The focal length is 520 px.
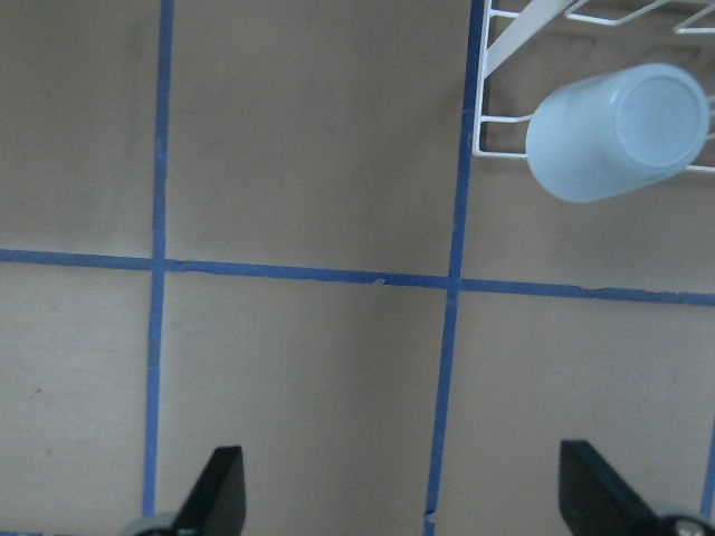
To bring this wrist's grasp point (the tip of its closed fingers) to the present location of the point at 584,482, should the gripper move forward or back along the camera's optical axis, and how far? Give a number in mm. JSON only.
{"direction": "back", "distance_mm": 31}

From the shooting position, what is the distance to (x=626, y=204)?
1.362 feet

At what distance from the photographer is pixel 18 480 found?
426mm

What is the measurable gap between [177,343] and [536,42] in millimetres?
371

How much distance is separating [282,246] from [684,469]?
0.391m

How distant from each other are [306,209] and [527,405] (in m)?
0.244

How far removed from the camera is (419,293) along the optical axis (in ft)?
1.374

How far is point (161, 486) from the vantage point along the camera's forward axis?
0.430m

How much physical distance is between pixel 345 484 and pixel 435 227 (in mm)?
227

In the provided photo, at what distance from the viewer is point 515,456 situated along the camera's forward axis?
0.435 m

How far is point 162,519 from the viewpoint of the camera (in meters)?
0.433

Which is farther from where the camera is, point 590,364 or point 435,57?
point 590,364

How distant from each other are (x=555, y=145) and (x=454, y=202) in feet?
0.401

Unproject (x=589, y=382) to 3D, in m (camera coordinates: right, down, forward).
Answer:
(0.188, 0.098, 0.430)

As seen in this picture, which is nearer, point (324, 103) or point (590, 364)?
point (324, 103)

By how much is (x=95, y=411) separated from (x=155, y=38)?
30.1 centimetres

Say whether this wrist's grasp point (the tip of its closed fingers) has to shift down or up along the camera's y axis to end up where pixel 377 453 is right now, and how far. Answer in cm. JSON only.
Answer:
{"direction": "down", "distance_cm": 9.8}

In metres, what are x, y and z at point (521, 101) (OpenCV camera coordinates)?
(0.123, -0.128, 0.405)

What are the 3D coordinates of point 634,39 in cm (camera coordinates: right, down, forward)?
(21.1, -17.6, 40.2)

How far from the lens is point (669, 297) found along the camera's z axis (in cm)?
42.4

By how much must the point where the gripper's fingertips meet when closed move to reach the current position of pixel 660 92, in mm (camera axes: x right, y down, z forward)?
(135, -145, 92)

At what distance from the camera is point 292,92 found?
0.400 meters

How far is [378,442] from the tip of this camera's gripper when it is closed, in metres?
0.286

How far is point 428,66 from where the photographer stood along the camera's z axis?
0.400 m

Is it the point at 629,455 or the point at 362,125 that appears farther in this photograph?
the point at 629,455
